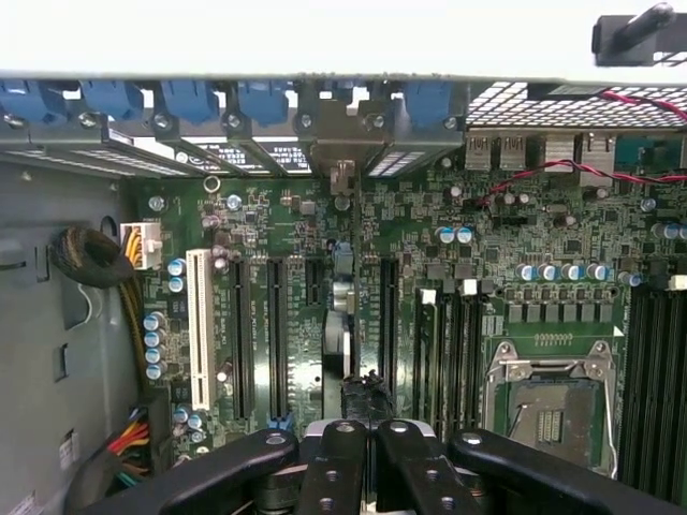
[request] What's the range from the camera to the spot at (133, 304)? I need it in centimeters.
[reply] Depth: 22.6 cm.
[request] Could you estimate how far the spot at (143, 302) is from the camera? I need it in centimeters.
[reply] Maybe 23.1 cm.
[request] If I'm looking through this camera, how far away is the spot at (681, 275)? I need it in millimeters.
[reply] I'd estimate 221 mm.
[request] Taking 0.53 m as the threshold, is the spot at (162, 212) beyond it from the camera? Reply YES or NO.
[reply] NO
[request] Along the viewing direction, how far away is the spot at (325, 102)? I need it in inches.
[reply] 4.6 in from the camera.
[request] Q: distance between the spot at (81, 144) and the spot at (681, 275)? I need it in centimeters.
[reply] About 27.6 cm, straight-line.
